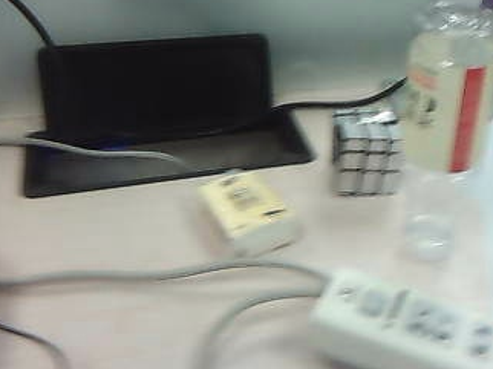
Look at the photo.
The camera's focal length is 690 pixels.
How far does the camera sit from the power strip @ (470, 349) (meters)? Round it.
0.43 m
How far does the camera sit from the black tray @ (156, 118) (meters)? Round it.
0.70 m
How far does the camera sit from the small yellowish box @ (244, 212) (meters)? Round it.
0.55 m
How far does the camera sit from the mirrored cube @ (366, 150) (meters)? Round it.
0.61 m
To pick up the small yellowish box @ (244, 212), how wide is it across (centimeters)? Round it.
6 cm
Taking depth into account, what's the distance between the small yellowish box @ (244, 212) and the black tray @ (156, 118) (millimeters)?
202 mm
